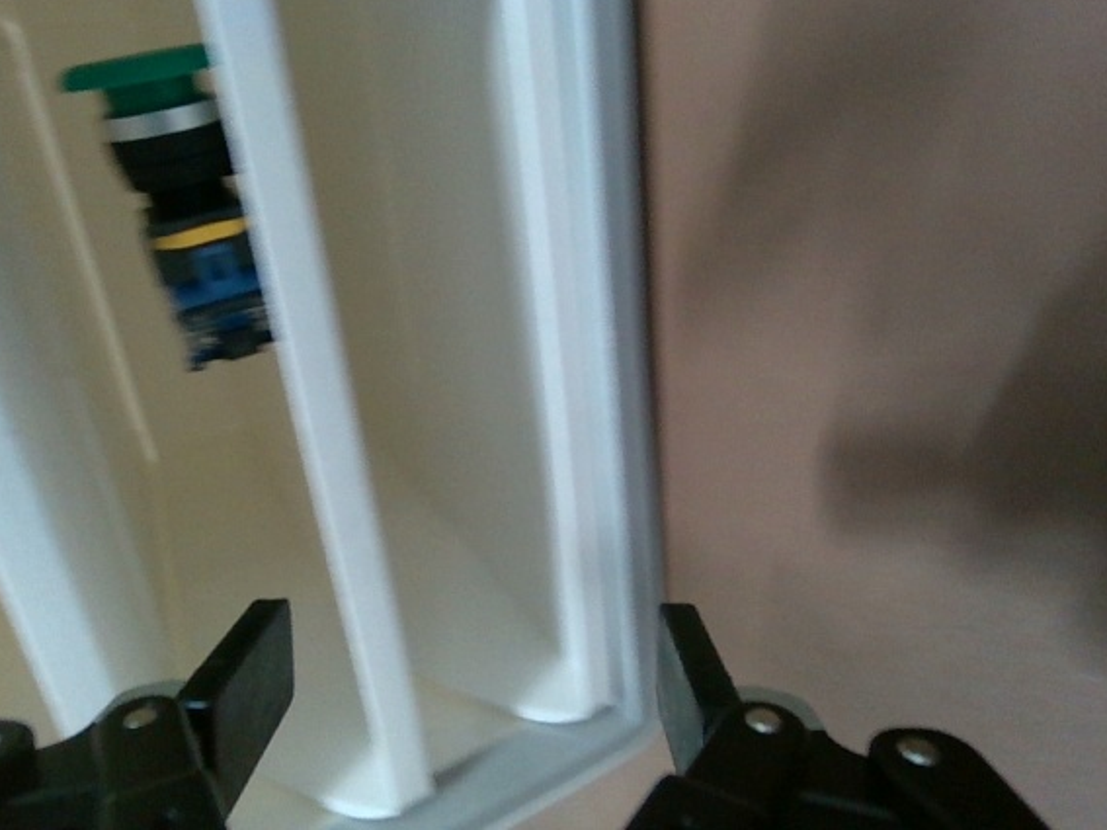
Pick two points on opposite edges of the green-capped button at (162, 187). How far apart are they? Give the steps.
Physical size ≈ 7.5 cm
Edge pixels: (132, 55), (203, 367)
Size in pixels = sqrt((203 - 132)^2 + (367 - 55)^2) = 320 px
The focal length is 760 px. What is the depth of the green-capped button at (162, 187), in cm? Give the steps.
Depth = focal length * physical size / size in pixels = 760 * 7.5 / 320 = 17.8 cm
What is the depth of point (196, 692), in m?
0.12
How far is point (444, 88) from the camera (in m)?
0.23
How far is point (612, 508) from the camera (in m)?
0.22
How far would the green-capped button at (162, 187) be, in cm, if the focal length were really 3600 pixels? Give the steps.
Depth = focal length * physical size / size in pixels = 3600 * 7.5 / 320 = 84.4 cm
